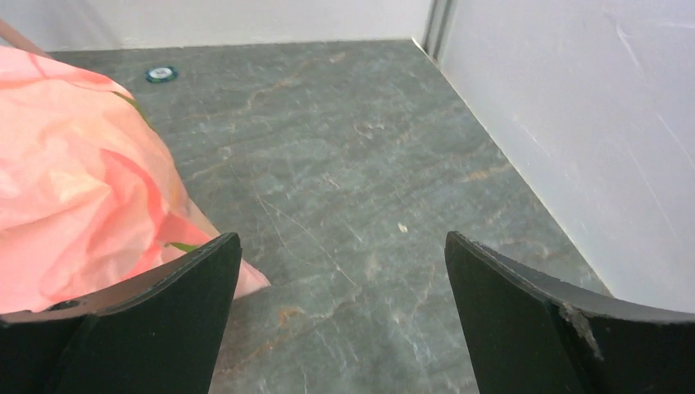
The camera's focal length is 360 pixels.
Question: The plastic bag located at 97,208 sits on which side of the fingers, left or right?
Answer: left

